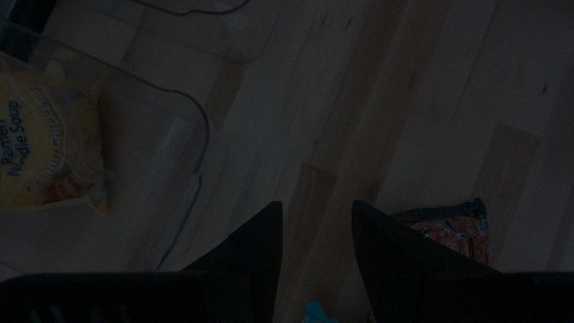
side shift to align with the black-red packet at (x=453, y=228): right: 13.7cm
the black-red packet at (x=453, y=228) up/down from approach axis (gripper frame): down: 8.7cm
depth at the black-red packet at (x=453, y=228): 25.9cm
